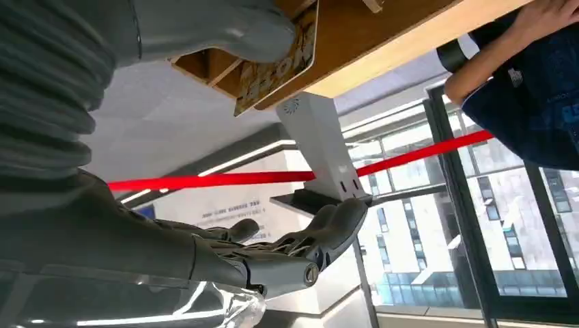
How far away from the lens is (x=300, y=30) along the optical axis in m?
0.136

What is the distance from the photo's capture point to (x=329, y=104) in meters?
1.465

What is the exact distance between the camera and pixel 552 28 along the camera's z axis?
1.985ft

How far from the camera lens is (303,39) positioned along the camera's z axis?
0.429 ft

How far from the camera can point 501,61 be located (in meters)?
0.677

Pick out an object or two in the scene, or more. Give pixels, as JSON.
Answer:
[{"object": "card", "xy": [282, 65]}]
